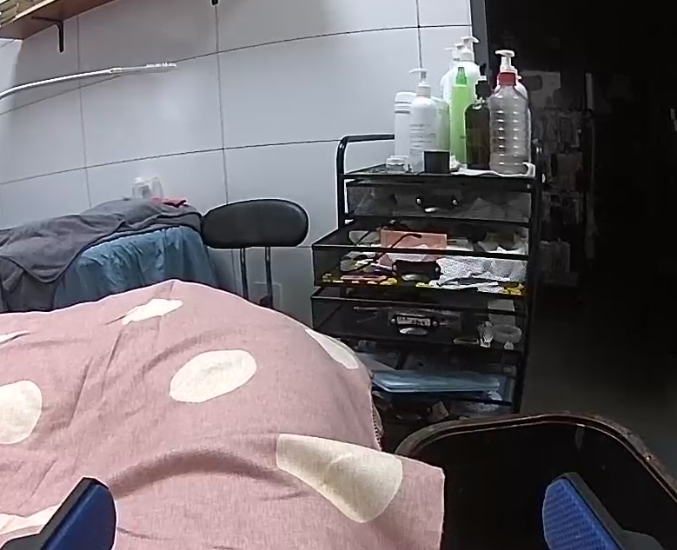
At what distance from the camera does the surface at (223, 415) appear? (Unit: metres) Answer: I'd estimate 0.343 metres.
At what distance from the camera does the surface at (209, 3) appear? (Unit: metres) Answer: I'd estimate 1.461 metres.
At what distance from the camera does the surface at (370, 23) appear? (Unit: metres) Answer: I'd estimate 1.328 metres.
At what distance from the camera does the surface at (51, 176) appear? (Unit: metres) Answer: I'd estimate 1.836 metres.
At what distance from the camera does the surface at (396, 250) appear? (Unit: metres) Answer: I'd estimate 0.817 metres.
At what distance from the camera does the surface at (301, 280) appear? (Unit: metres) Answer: I'd estimate 1.524 metres.
